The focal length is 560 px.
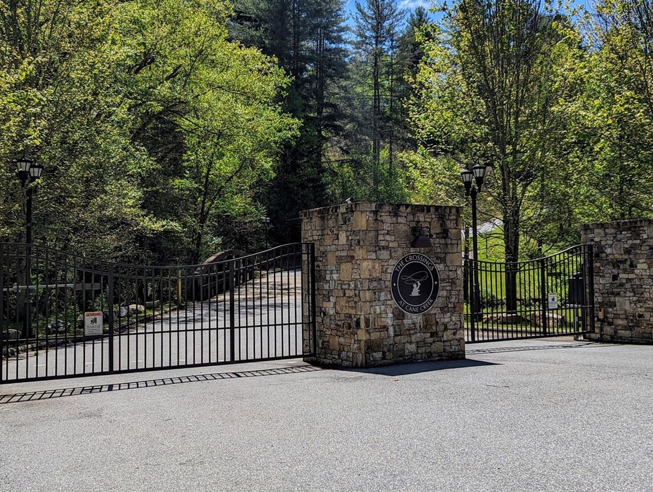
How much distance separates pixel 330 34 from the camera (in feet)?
131

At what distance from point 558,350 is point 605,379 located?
138 inches

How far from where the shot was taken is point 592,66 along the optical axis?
1610cm

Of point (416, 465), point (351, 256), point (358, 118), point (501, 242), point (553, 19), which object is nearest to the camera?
point (416, 465)

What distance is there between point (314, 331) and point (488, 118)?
35.2 feet

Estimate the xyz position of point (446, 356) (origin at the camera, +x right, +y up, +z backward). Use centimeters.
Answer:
(221, -199, -1017)

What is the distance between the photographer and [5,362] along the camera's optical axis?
10680 mm

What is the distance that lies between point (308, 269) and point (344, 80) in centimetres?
3442

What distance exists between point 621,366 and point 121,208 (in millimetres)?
13446

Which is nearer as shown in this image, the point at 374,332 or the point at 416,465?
the point at 416,465

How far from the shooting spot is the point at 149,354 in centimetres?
1247

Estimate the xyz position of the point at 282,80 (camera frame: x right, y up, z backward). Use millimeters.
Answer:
(-2133, 8434, -28282)

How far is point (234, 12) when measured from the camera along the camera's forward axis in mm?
27828

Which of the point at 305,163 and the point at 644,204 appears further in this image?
the point at 305,163

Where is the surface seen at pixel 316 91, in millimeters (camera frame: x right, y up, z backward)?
(-620, 10956, -39159)

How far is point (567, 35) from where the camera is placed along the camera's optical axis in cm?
1625

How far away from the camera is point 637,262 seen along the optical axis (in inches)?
461

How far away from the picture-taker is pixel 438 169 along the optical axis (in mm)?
19122

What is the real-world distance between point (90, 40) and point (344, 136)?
27.1 m

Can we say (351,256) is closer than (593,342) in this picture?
Yes

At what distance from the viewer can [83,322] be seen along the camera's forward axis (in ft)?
28.0

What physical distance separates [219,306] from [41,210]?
7654 mm

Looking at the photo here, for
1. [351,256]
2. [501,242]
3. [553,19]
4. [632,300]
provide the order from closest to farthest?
[351,256] → [632,300] → [553,19] → [501,242]
